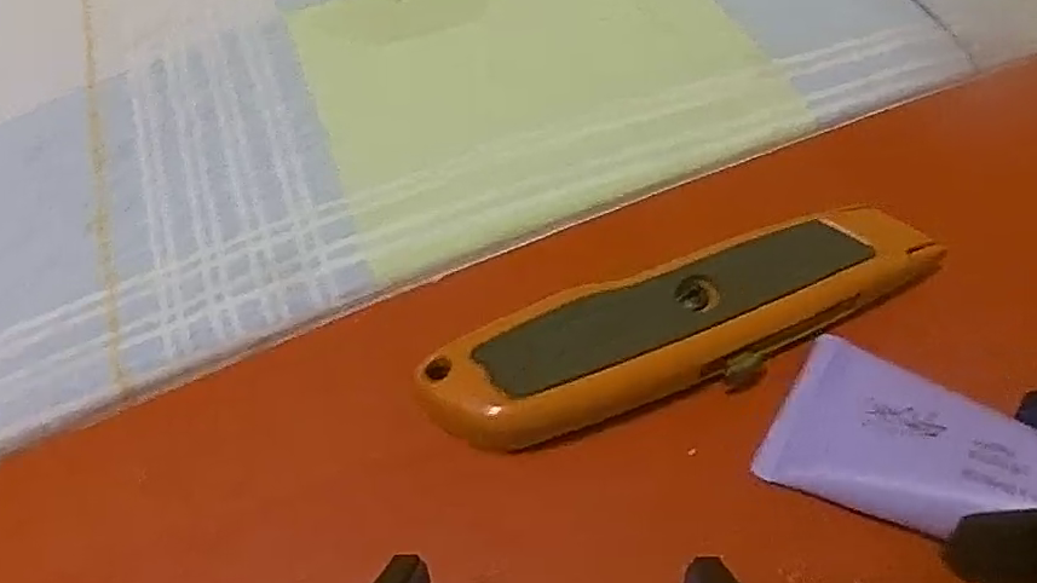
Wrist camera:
Prompt: Depth of the orange utility knife seen at 587,355 from the viewer? (Unit: centimeters) Use a full sentence.
Response: In camera coordinates, the orange utility knife seen at 587,355 has a depth of 21.4 centimetres.

Prompt: Edge to edge, how wide is the orange utility knife seen at 587,355? (Unit: centimeters) Use a full sentence.
Response: Side to side, the width of the orange utility knife seen at 587,355 is about 3.0 centimetres.

Prompt: Quick one: depth of the lilac tube seen at 870,436? (Unit: centimeters) Use a full sentence.
Response: The lilac tube seen at 870,436 has a depth from the camera of 20.7 centimetres.

